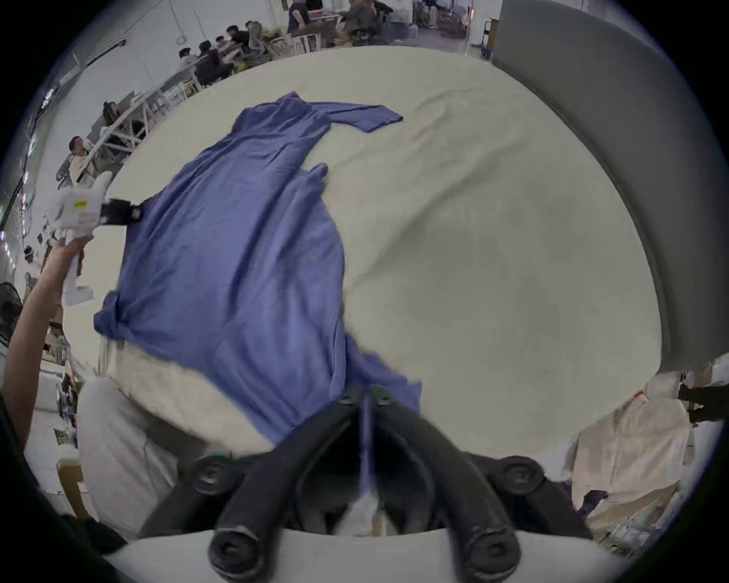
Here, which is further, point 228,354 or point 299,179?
point 299,179

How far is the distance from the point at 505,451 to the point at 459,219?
0.255 metres

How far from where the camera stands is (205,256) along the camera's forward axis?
225 millimetres

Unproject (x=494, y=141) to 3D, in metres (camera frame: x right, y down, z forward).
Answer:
(0.225, -0.260, 0.269)

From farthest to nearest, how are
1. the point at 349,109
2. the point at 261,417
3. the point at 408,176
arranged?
the point at 349,109 → the point at 408,176 → the point at 261,417

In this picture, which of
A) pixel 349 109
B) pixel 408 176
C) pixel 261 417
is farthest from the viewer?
pixel 349 109

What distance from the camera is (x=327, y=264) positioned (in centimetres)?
21.0

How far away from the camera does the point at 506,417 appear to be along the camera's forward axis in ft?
0.528

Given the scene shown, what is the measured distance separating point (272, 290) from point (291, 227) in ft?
0.244

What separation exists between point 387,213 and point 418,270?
0.073 metres

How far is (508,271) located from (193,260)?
38.4 cm

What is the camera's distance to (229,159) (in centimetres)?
28.9

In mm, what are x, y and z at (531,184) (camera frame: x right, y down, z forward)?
(255, -164, 237)

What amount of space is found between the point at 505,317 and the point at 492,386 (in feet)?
0.227

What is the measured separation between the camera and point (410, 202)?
0.752 ft

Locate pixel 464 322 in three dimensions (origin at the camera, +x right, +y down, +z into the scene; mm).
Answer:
(94, 29, 188)

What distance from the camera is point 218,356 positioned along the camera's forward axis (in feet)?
0.630

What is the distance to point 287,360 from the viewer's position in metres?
0.188

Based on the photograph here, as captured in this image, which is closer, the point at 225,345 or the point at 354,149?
the point at 225,345

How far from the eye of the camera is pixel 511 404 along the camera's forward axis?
0.538 feet

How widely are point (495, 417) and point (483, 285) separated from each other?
0.440ft

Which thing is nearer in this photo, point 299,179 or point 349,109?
point 299,179

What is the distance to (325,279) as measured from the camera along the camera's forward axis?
205 millimetres
